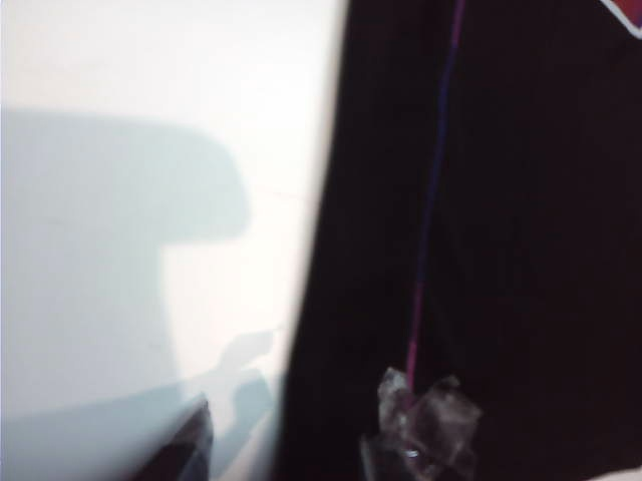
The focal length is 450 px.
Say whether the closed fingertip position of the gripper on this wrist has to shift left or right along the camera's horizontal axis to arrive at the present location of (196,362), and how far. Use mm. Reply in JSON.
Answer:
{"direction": "left", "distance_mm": 22}

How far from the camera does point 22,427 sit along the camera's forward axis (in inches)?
3.36

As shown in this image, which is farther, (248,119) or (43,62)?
(248,119)

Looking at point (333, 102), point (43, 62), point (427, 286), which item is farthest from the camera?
point (427, 286)

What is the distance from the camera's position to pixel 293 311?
0.122m

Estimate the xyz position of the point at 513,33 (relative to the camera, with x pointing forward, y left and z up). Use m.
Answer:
(0.180, -0.072, 0.082)

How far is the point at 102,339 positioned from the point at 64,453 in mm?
23

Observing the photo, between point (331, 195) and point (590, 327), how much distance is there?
0.555 feet

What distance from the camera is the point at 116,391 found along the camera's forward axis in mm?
96

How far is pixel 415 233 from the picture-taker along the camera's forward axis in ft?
0.492

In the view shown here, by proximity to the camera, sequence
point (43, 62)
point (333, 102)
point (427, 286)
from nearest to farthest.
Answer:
point (43, 62) < point (333, 102) < point (427, 286)

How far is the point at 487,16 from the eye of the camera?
0.170 m

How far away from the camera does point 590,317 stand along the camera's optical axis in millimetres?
225

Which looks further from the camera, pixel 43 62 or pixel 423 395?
pixel 423 395

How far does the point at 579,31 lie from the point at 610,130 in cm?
5.4

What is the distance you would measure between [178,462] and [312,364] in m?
0.052

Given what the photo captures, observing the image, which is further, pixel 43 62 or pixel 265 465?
pixel 265 465

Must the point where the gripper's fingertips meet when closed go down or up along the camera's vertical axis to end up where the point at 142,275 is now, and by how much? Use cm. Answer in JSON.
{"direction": "up", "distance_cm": 3.1}

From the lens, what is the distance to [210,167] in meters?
0.107

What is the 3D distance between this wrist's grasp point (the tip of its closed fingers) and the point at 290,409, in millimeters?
28

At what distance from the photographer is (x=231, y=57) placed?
11.0 cm

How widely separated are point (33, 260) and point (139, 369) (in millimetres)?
31

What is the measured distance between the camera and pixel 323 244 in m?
0.127

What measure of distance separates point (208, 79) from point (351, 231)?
56 mm

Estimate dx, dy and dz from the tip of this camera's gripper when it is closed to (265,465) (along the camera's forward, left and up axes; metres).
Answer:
(0.023, 0.007, -0.020)

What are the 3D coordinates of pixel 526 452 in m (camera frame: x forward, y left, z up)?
(0.188, -0.081, -0.087)

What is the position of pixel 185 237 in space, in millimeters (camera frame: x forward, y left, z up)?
(104, 33, 1)
